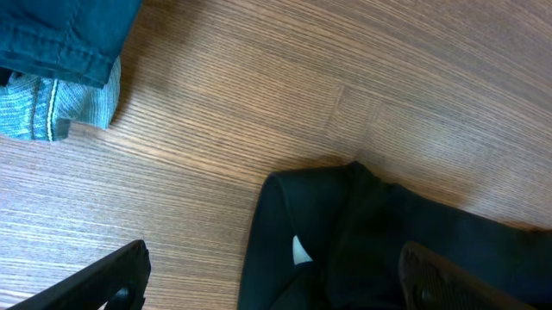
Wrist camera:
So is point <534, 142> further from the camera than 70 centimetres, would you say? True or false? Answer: false
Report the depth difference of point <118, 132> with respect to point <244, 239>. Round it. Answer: -4 centimetres
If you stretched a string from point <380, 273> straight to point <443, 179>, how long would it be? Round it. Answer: 11 centimetres
